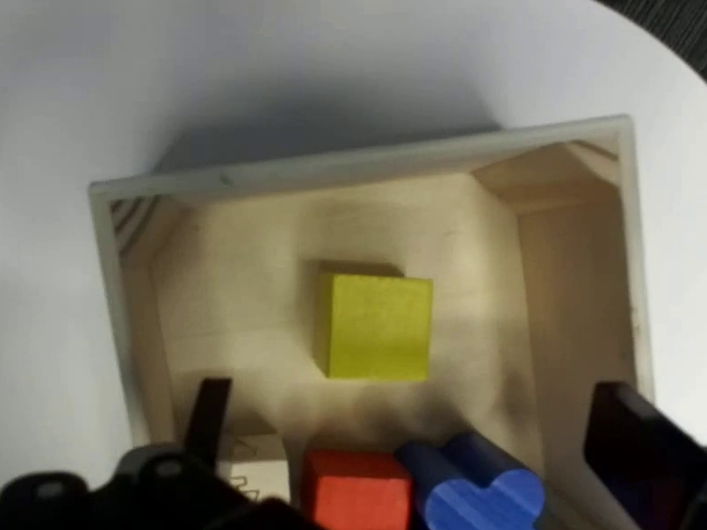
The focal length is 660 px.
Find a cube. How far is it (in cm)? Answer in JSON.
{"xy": [380, 328], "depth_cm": 19.2}
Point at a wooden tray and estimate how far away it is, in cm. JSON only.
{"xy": [232, 298], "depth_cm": 21.7}
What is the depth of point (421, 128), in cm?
21.8
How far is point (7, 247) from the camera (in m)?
0.211
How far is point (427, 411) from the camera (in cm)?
22.8
